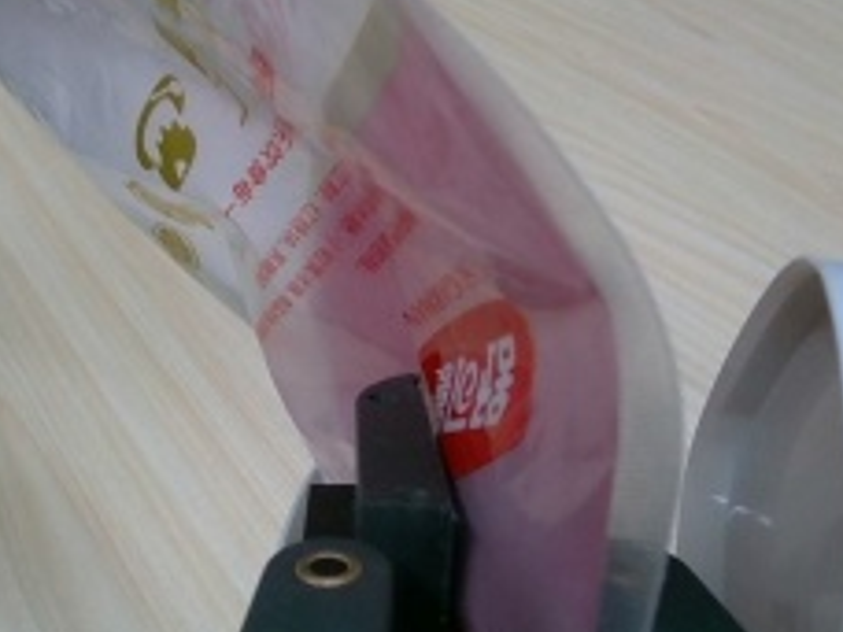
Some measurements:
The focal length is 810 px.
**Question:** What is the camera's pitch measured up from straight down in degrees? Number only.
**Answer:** 41

